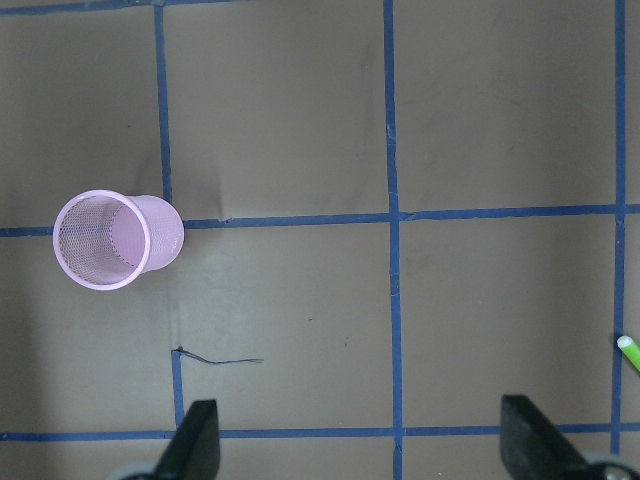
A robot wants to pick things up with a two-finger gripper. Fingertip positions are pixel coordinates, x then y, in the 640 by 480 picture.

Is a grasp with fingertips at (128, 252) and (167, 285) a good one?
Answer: Yes

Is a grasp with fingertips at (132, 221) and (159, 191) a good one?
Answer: Yes

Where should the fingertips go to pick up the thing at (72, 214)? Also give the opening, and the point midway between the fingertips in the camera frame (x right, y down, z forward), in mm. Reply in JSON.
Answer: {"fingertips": [[121, 179], [122, 213]], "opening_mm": 33, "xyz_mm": [-192, -42, 446]}

